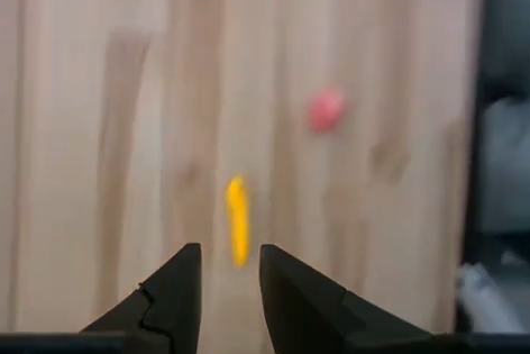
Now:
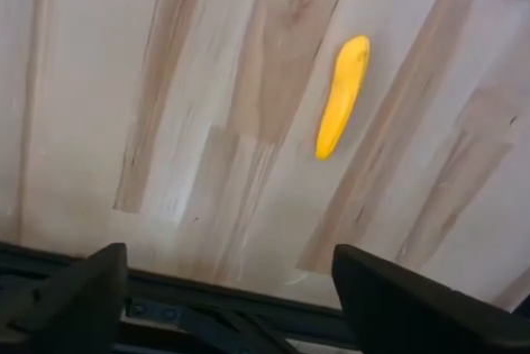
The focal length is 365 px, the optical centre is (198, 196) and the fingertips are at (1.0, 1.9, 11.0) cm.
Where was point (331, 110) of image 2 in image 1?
[235, 229]
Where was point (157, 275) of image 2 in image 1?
out of view
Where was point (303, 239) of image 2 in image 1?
[256, 334]
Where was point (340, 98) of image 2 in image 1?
[238, 218]
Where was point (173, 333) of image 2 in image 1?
out of view
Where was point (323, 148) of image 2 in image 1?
[240, 259]
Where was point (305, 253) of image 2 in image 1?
[263, 344]
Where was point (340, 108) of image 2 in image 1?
[240, 225]
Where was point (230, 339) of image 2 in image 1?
out of view
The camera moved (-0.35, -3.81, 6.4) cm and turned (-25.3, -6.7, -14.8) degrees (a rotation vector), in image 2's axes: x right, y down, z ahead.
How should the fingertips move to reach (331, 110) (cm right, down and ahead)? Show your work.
Same point in image 1: (235, 229)
Lens distortion: small
Corrected for the turn = (235, 229) rotated by (25.3, 6.7, 14.8) degrees = (294, 78)
Shift in x = 294 − 331 = -37 px
Pixels from centre = 294 − 198 = 96 px
Depth = (focal length × move right − pixels from centre × move ahead) / shift = (365 × (-0.35) − 96 × 6.4) / (-37) = (-127.75 − 614.4) / (-37) = -742.15 / (-37) = 20.1 cm
Right of the camera = (x − centre x) × depth / focal length = (331 − 198) × 20.1 / 365 = 7.3 cm
Down from the camera = (y − centre y) × depth / focal length = (110 − 196) × 20.1 / 365 = -4.7 cm
Offset = (right, down, depth) − fingertips = (7.3, -4.7, 20.1) − (1.0, 1.9, 11.0) = (6.3, -6.6, 9.1) cm
If I closed now, would that point be between the fingertips? no
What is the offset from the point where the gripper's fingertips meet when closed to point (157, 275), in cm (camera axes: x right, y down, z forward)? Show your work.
Same point in image 1: out of view, so can't triangulate
Depth by eye ≈ 25.2 cm
Right of the camera = (x − centre x) × depth / focal length = (157 − 198) × 25.2 / 365 = -2.8 cm
Down from the camera = (y − centre y) × depth / focal length = (275 − 196) × 25.2 / 365 = 5.5 cm
Offset = (right, down, depth) − fingertips = (-2.8, 5.5, 25.2) − (1.0, 1.9, 11.0) = (-3.8, 3.6, 14.2) cm
If I closed now, would that point be between the fingertips? no
